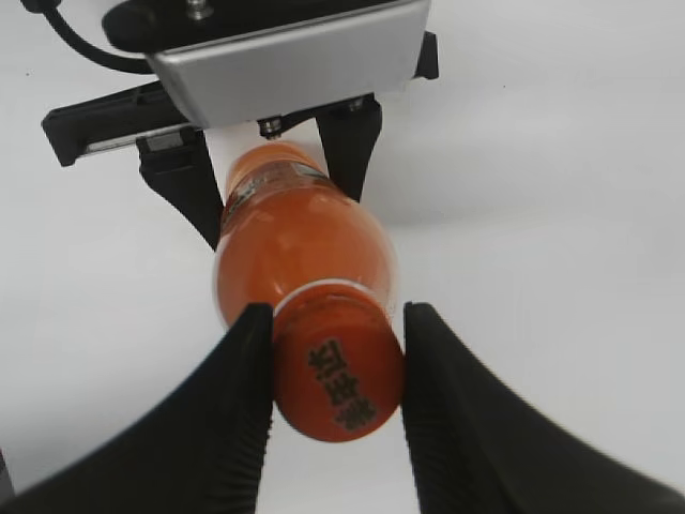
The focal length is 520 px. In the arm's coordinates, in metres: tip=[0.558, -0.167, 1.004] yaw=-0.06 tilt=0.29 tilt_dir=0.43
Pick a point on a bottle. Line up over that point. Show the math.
Bottle: at (300, 236)
Spot straight below the gripper: (339, 348)
Error right in the picture ≈ -0.003 m
Error up in the picture ≈ 0.019 m
Picture right, in the arm's axes = (cos(yaw), sin(yaw)) = (cos(-0.06), sin(-0.06)) = (0.998, -0.060)
Picture up, in the arm's axes = (-sin(yaw), cos(yaw)) = (0.060, 0.998)
Move = error right × picture right + error up × picture up = -0.003 × (0.998, -0.060) + 0.019 × (0.060, 0.998) = (-0.002, 0.019) m
Goal = tip + move = (0.558, -0.167) + (-0.002, 0.019) = (0.556, -0.148) m
Length of the move = √((-0.002)² + 0.019²) = 0.019 m
Lined up before moving (within 0.02 m)? 0.019 < 0.02, so yes
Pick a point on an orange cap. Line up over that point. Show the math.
Orange cap: at (337, 369)
Spot straight below the gripper: (339, 348)
Error right in the picture ≈ -0.005 m
Error up in the picture ≈ 0.004 m
Picture right, in the arm's axes = (cos(yaw), sin(yaw)) = (cos(-0.06), sin(-0.06)) = (0.998, -0.060)
Picture up, in the arm's axes = (-sin(yaw), cos(yaw)) = (0.060, 0.998)
Move = error right × picture right + error up × picture up = -0.005 × (0.998, -0.060) + 0.004 × (0.060, 0.998) = (-0.005, 0.004) m
Goal = tip + move = (0.558, -0.167) + (-0.005, 0.004) = (0.553, -0.163) m
Length of the move = √((-0.005)² + 0.004²) = 0.006 m
Lined up before moving (within 0.02 m)? 0.006 < 0.02, so yes
